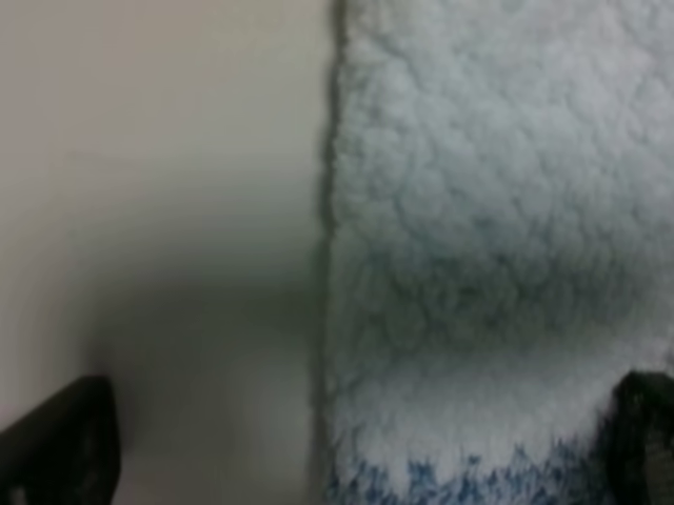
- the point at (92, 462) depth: 0.100 meters
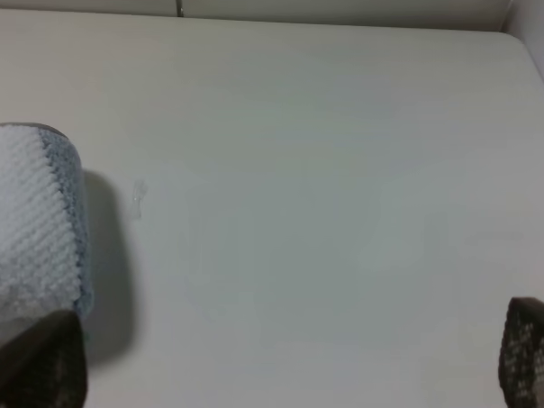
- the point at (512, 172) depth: 0.521 meters
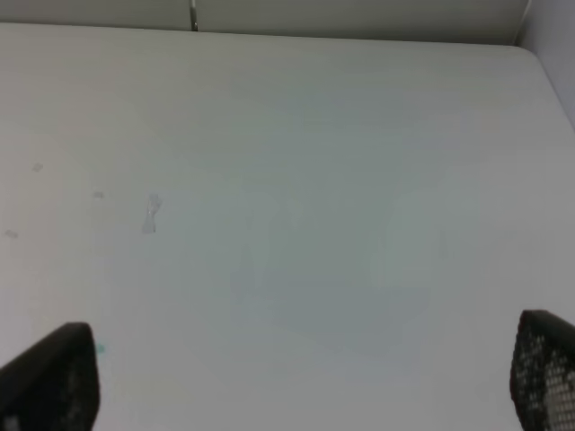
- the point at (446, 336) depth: 0.413 meters
